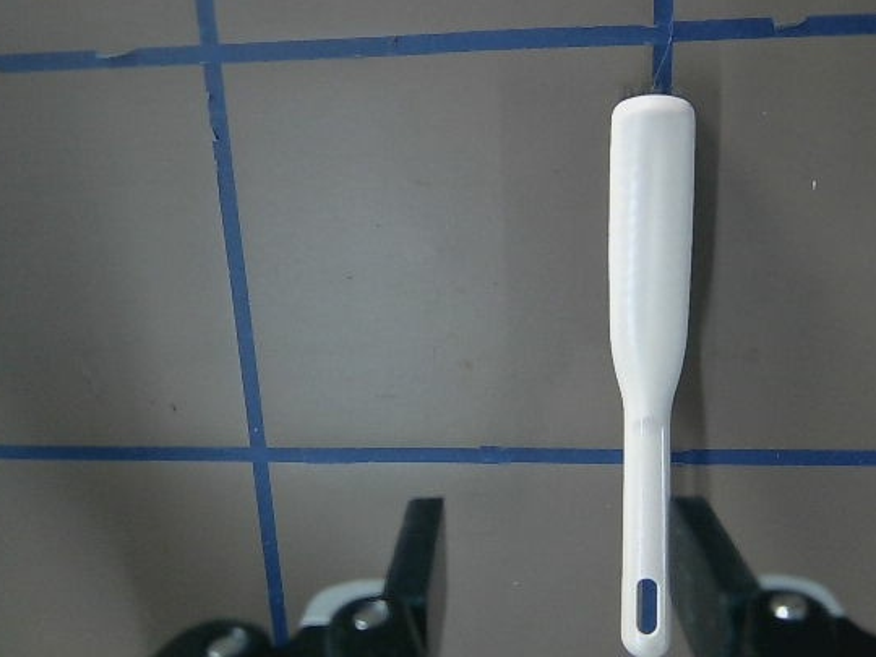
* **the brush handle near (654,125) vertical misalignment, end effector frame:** up: 106 millimetres
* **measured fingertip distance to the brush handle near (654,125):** 225 millimetres
